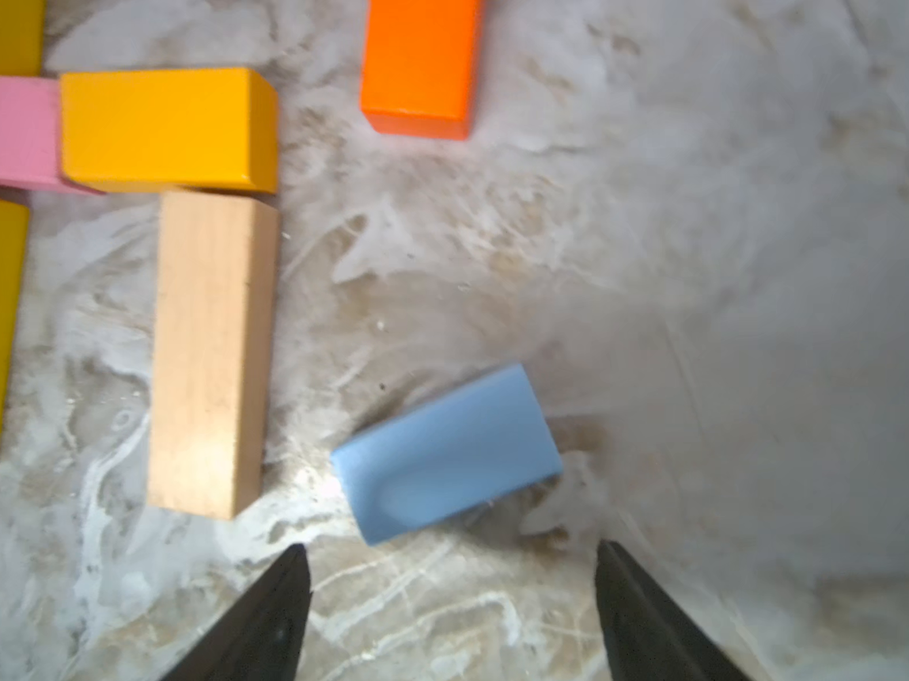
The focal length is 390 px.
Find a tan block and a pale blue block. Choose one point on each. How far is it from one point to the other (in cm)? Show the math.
Tan block: pixel (211, 353), depth: about 11.4 cm
Pale blue block: pixel (446, 446), depth: about 10.7 cm
Difference in the image plane: about 7.3 cm
Depth difference = 11.4 - 10.7 = 0.7 cm
Straight-line distance = sqrt(difference in the image plane^2 + depth difference^2) = sqrt(7.3^2 + 0.7^2) = 7.3 cm
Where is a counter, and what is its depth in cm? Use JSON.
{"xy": [716, 239], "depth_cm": 10.8}
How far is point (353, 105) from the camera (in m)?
0.118
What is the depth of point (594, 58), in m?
0.109
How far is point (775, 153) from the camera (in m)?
0.104
